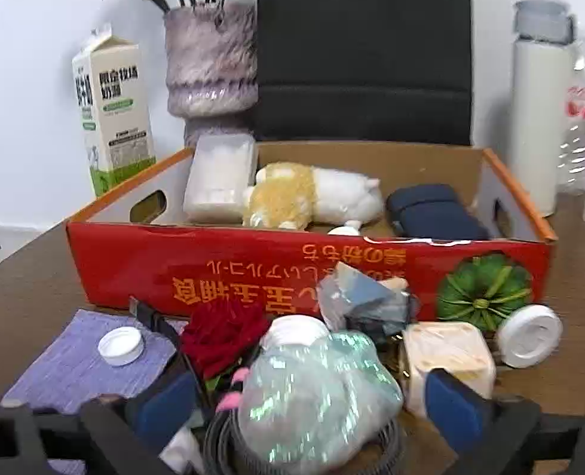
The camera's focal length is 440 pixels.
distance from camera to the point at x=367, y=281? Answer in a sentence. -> In this image, the depth of the point at x=367, y=281 is roughly 21.1 cm.
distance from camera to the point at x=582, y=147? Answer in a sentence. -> In this image, the depth of the point at x=582, y=147 is roughly 46.0 cm.
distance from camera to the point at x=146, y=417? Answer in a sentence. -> In this image, the depth of the point at x=146, y=417 is roughly 10.0 cm.
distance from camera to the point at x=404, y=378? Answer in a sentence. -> In this image, the depth of the point at x=404, y=378 is roughly 20.6 cm.
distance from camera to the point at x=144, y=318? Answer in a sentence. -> In this image, the depth of the point at x=144, y=318 is roughly 27.1 cm.
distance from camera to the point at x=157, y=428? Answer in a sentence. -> In this image, the depth of the point at x=157, y=428 is roughly 10.6 cm.
